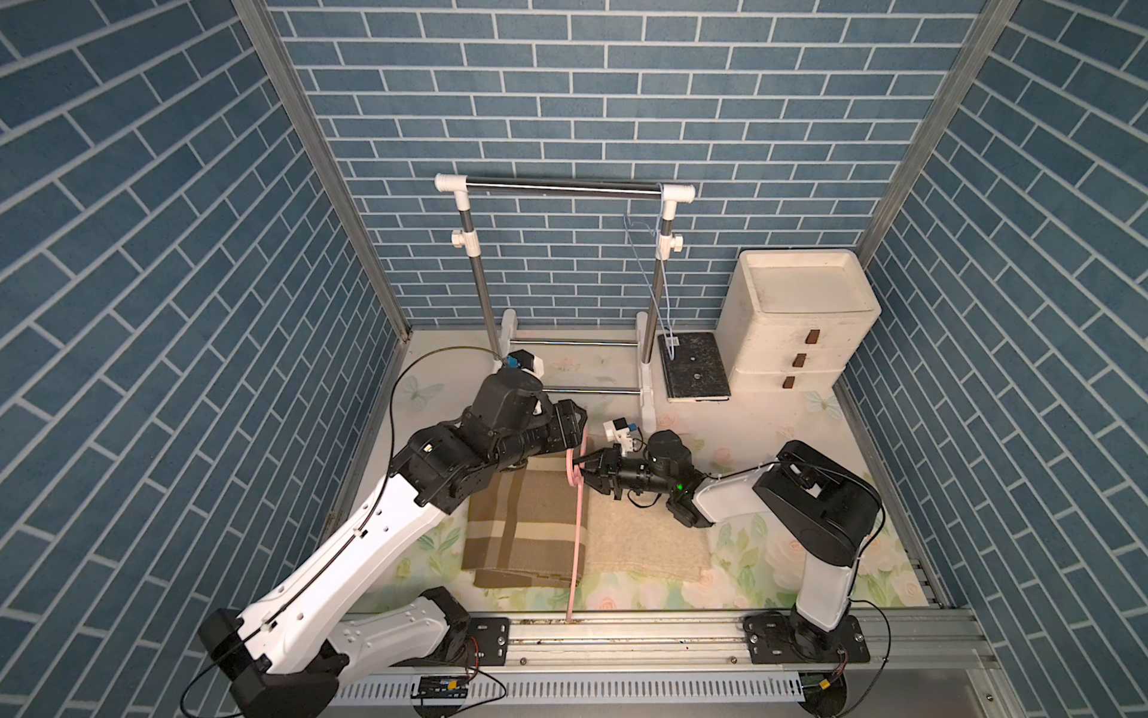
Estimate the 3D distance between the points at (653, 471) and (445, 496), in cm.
39.2
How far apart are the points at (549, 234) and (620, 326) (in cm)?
34.9
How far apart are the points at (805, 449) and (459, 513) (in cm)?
66.8
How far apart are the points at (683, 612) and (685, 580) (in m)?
0.05
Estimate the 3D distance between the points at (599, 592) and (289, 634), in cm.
53.8
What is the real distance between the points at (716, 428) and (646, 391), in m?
0.18
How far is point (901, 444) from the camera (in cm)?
96.0
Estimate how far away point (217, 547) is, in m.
0.65
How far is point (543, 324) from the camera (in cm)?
126.4
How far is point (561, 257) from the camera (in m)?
1.09
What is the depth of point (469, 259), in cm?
86.2
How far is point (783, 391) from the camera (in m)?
1.08
